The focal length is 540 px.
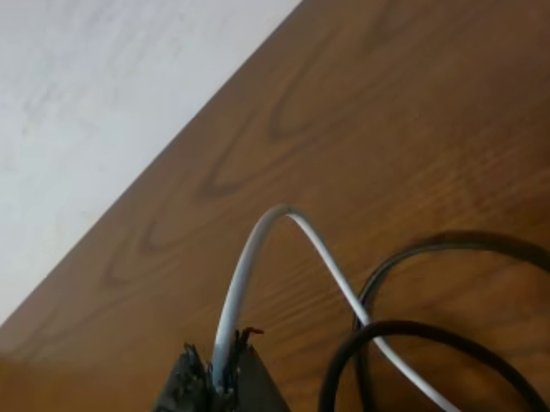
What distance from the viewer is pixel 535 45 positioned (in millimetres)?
295

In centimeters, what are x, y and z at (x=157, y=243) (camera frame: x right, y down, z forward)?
(-12.1, 3.8, 53.9)

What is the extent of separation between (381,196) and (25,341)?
2.080 feet

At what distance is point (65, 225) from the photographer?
0.678 metres

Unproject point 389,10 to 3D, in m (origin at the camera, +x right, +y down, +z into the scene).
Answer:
(0.078, -0.136, 0.387)

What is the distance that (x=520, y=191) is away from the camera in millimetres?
277

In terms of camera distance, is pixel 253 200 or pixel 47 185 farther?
pixel 47 185

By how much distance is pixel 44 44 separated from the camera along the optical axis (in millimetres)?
462

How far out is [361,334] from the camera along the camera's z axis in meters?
0.314

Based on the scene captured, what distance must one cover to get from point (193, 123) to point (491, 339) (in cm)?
37.8

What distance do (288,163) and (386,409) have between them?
19.4cm

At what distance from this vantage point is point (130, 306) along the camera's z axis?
54.1cm

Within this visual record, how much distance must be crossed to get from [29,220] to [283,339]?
44.0 cm

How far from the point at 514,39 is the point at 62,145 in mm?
444

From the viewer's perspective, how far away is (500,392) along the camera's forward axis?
254mm

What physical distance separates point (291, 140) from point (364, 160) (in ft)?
0.269

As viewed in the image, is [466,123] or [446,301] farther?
[466,123]

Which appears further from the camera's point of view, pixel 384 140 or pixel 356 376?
pixel 384 140

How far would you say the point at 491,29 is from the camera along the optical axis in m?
0.320

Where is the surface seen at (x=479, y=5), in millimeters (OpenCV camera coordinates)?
(118, -117, 331)

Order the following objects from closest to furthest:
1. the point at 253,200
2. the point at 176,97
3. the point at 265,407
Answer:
the point at 265,407
the point at 253,200
the point at 176,97

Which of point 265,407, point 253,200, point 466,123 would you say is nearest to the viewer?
point 265,407

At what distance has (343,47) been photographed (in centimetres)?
41.3
